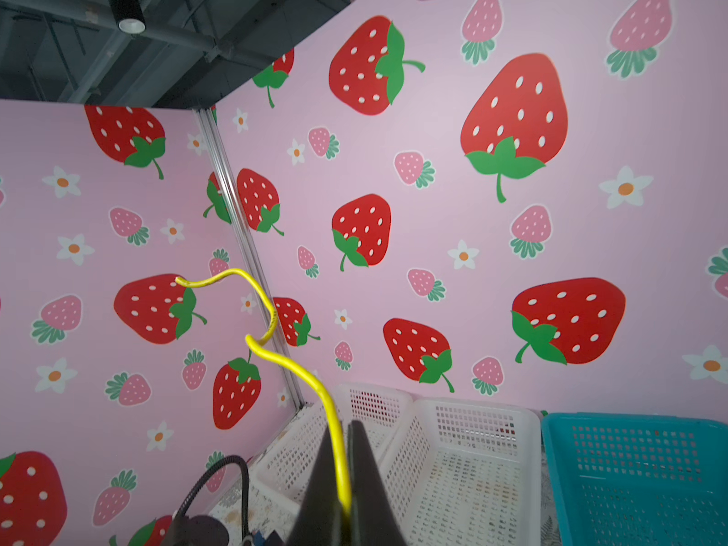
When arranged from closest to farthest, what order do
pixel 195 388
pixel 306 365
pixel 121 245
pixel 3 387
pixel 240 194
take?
pixel 3 387 < pixel 121 245 < pixel 195 388 < pixel 240 194 < pixel 306 365

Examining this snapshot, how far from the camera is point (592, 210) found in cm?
54.6

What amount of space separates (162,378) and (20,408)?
0.244m

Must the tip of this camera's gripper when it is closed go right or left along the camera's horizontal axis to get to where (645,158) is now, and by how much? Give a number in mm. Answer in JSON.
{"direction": "right", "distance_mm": 437}

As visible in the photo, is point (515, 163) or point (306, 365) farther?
point (306, 365)

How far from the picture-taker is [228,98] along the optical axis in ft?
2.781

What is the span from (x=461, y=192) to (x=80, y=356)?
85.7 centimetres

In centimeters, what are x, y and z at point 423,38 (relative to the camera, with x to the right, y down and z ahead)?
(11.2, -42.1, 58.4)

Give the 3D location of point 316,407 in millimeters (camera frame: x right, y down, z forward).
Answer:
(-133, 346, 840)

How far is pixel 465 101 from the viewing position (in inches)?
22.96

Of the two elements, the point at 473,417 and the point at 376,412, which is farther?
the point at 376,412

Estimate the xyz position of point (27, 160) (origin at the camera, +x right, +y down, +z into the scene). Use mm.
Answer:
(-669, -209, 559)

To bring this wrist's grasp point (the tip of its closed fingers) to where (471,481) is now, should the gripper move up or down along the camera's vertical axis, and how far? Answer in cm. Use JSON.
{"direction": "down", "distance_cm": 35.0}

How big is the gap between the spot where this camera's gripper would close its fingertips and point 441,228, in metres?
0.626

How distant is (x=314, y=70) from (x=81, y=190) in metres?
0.580

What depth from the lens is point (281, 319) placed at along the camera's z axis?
102.8cm

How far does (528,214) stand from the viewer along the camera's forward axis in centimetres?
59.3

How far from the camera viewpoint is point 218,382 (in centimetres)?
85.9

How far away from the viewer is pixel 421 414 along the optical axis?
0.729 m

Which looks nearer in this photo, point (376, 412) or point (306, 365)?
point (376, 412)

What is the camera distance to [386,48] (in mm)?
619

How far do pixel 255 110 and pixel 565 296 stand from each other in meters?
0.852

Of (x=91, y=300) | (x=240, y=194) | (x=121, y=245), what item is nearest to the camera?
(x=91, y=300)

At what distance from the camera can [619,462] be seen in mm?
583

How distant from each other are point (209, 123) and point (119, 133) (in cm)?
24.9

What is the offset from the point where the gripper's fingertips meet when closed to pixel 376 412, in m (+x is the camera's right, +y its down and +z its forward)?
(0.039, 0.309, 0.755)

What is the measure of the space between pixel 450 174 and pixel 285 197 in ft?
1.514
